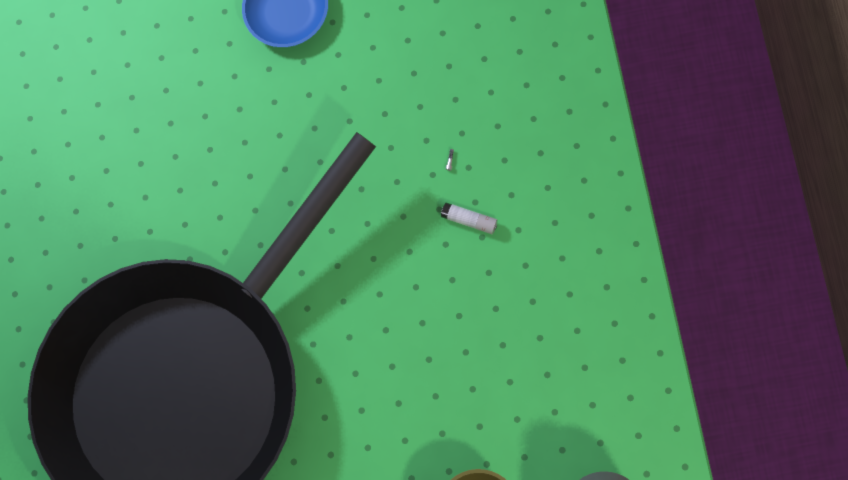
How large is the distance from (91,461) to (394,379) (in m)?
0.281

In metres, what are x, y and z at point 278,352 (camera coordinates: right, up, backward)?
(-0.128, -0.099, -1.300)

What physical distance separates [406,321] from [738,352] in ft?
2.468

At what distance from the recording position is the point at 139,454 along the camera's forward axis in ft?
4.315

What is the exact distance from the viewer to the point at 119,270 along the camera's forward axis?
4.312 ft

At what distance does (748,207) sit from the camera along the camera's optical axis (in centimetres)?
197.9

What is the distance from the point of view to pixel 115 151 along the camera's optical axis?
139.0cm

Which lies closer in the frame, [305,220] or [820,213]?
[305,220]

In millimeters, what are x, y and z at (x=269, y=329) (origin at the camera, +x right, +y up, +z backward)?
(-137, -79, -1302)

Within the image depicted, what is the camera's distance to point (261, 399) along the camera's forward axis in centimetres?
131.5

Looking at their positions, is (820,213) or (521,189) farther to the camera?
(820,213)

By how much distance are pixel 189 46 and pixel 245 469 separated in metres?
0.407

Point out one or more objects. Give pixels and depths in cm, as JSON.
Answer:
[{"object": "battery", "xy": [469, 218], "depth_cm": 132.3}]

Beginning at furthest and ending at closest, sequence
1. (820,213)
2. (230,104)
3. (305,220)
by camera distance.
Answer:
(820,213), (230,104), (305,220)

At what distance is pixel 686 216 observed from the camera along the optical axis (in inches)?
78.16

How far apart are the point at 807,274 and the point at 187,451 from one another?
38.24 inches

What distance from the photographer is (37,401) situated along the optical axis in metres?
1.301

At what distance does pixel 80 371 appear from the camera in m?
1.339
